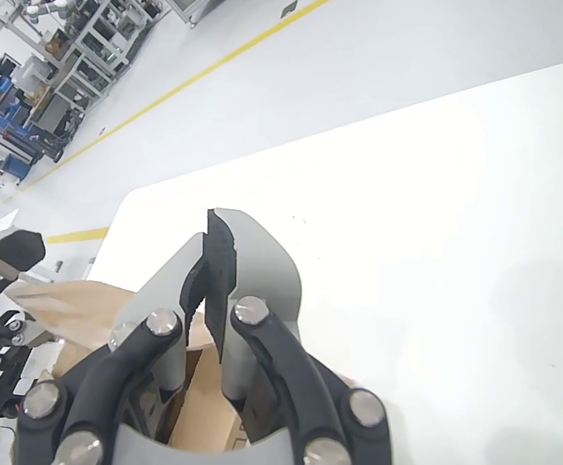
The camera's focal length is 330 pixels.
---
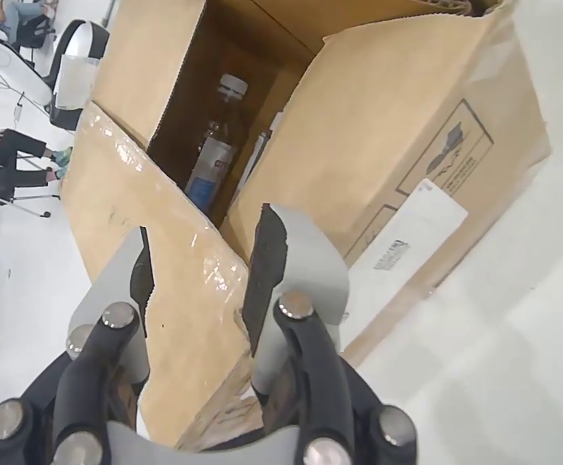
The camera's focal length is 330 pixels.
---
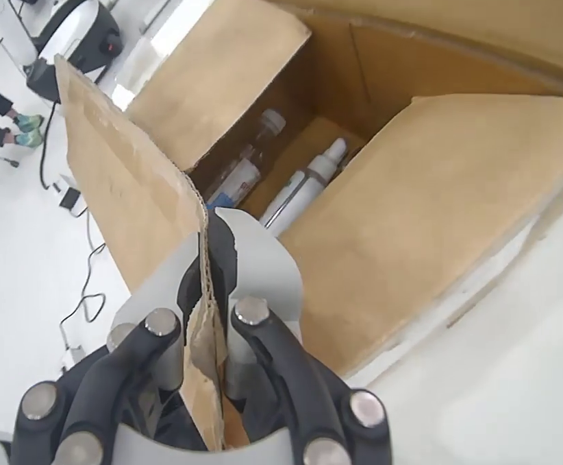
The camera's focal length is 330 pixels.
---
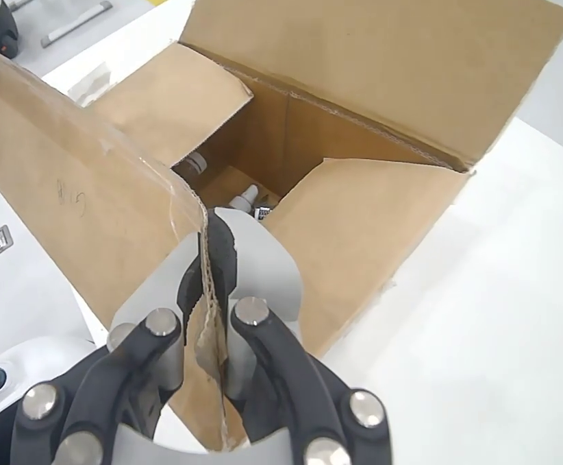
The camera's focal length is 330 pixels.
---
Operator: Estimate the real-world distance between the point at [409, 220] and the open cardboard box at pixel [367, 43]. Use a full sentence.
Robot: The open cardboard box at pixel [367, 43] lies at a distance from the point at [409, 220] of about 14 centimeters.
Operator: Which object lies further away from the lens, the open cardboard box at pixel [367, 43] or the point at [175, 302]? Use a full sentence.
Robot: Of the open cardboard box at pixel [367, 43] and the point at [175, 302], the one with the larger depth is the open cardboard box at pixel [367, 43].
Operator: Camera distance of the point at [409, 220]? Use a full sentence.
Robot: The camera is separated from the point at [409, 220] by 22 centimeters.
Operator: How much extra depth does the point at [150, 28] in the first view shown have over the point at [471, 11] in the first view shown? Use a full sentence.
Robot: From the camera, the point at [150, 28] in the first view shown is more distant than the point at [471, 11] in the first view shown by 330 centimeters.
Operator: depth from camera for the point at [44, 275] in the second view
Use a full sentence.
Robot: The point at [44, 275] in the second view lies at roughly 269 centimeters from the camera.
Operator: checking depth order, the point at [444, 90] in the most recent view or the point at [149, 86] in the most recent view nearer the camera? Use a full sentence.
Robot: Measured from the camera, the closer of the point at [444, 90] in the most recent view and the point at [149, 86] in the most recent view is the point at [444, 90] in the most recent view.
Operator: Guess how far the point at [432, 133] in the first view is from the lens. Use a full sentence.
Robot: The distance from the camera to the point at [432, 133] in the first view is 43 centimeters.
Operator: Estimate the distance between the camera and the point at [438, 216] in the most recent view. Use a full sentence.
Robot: The estimated depth of the point at [438, 216] in the most recent view from the camera is 22 centimeters.
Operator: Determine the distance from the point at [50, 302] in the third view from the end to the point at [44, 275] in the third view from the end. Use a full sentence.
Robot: The straight-line distance between the point at [50, 302] in the third view from the end and the point at [44, 275] in the third view from the end is 30 centimeters.
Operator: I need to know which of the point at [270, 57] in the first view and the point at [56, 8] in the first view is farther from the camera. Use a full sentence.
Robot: Of the point at [270, 57] in the first view and the point at [56, 8] in the first view, the camera is farther from the point at [56, 8] in the first view.
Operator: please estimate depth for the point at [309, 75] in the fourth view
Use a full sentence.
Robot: The point at [309, 75] in the fourth view is at a depth of 27 centimeters.
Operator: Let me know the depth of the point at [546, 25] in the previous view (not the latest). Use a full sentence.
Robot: The distance from the camera to the point at [546, 25] in the previous view (not the latest) is 15 centimeters.
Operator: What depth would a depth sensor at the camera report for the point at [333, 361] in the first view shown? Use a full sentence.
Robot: The depth of the point at [333, 361] in the first view shown is 36 centimeters.
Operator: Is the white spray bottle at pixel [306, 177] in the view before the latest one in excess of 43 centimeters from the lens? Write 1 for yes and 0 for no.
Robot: 0
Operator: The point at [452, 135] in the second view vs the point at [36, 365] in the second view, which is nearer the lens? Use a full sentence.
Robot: From the camera's viewpoint, the closer of the point at [452, 135] in the second view and the point at [36, 365] in the second view is the point at [452, 135] in the second view.
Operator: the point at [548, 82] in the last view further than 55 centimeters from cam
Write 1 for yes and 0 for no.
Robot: 1
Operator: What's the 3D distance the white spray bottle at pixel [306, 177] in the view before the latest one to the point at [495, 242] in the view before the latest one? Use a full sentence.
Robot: A string stretched from the white spray bottle at pixel [306, 177] in the view before the latest one to the point at [495, 242] in the view before the latest one would measure 20 centimeters.
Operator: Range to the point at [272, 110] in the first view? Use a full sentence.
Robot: In camera coordinates, the point at [272, 110] in the first view has a depth of 180 centimeters.
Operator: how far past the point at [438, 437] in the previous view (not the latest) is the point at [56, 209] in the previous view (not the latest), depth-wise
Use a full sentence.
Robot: The camera's distance to the point at [56, 209] in the previous view (not the latest) is greater than its distance to the point at [438, 437] in the previous view (not the latest) by 144 centimeters.
